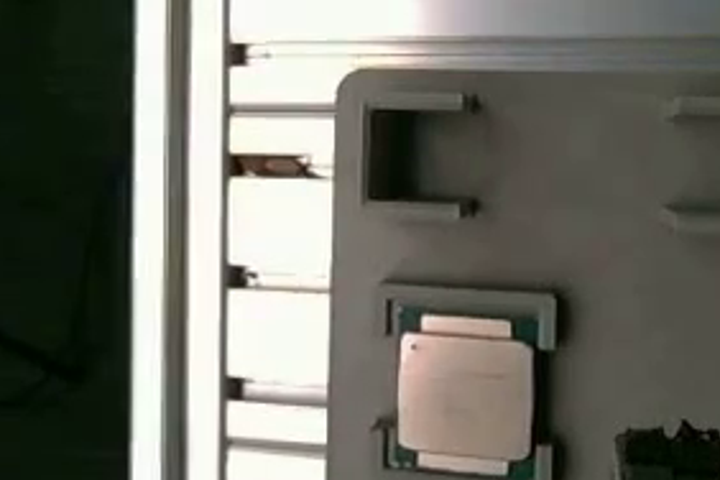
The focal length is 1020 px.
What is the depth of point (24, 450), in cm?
128.4
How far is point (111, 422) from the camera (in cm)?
124.8
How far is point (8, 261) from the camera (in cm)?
129.3
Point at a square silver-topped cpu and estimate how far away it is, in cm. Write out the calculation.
Position in the image: (463, 386)
Edge pixels: (399, 394), (532, 400)
Span in pixels = sqrt((532 - 399)^2 + (400 - 394)^2) = 133 px
Real span ≈ 4.1 cm
Distance = focal length * real span / span in pixels = 1020 * 4.1 / 133 = 31.4 cm
